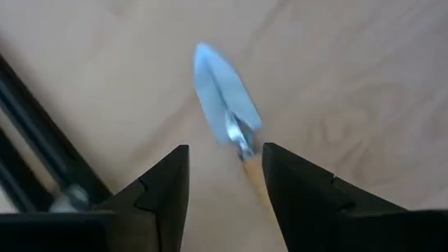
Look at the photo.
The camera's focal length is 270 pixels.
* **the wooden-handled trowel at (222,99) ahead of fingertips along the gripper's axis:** 8.4 centimeters
